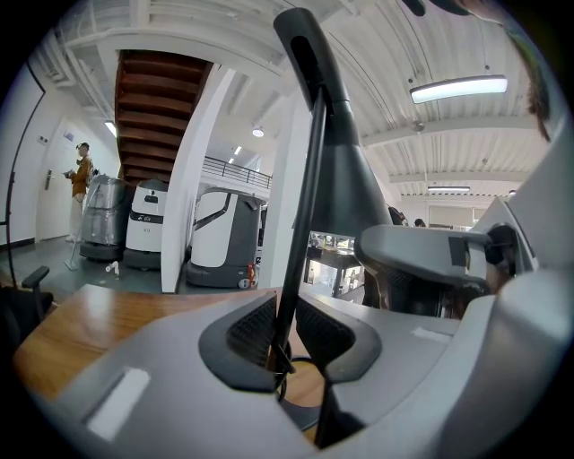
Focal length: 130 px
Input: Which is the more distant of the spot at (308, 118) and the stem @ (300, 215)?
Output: the spot at (308, 118)
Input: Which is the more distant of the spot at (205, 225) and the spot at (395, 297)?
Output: the spot at (205, 225)
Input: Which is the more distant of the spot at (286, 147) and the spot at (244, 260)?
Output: the spot at (244, 260)
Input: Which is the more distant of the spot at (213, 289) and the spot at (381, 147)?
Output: the spot at (381, 147)
